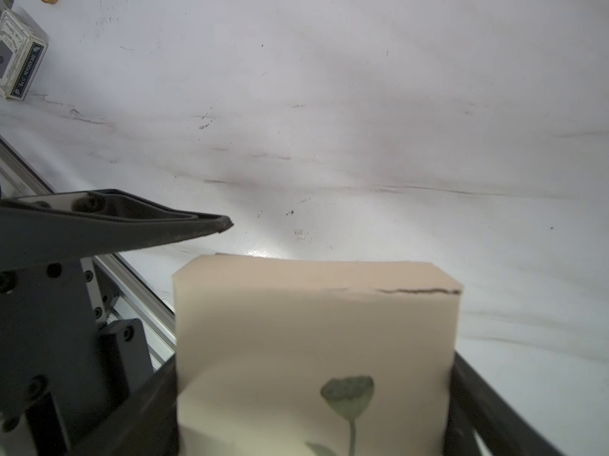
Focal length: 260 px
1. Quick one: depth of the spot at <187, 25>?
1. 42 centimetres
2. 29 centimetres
2. 29 centimetres
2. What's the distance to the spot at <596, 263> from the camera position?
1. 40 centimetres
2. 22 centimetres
2. 22 centimetres
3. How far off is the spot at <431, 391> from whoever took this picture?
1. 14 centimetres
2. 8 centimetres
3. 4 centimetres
2. 8 centimetres
